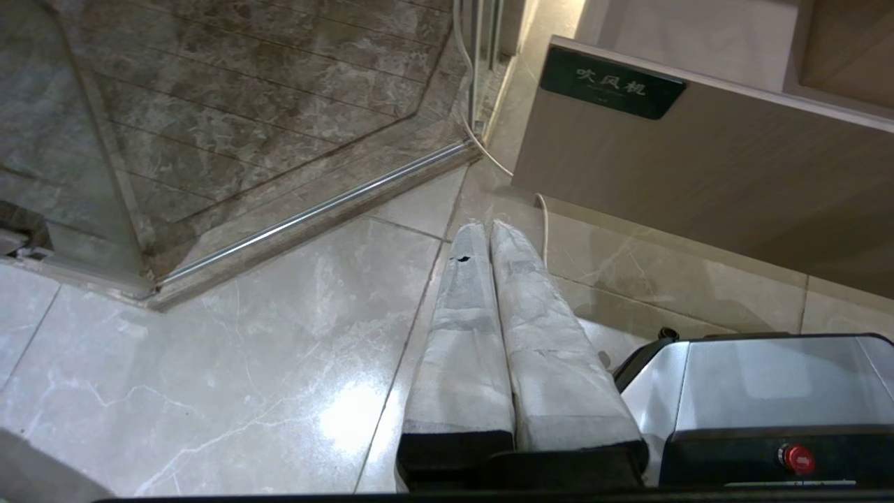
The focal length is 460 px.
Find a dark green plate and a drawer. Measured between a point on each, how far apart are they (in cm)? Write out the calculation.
Dark green plate: at (612, 83), depth ≈ 31.7 cm
Drawer: at (698, 168), depth ≈ 38.0 cm
Offset across the image ≈ 10.7 cm
Depth offset = 38.0 - 31.7 = 6.3 cm
Total distance = sqrt(offset across the image^2 + depth offset^2) = sqrt(10.7^2 + 6.3^2) = 12.4 cm
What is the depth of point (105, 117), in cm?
75.0
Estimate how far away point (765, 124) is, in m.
0.309
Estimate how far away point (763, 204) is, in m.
0.403
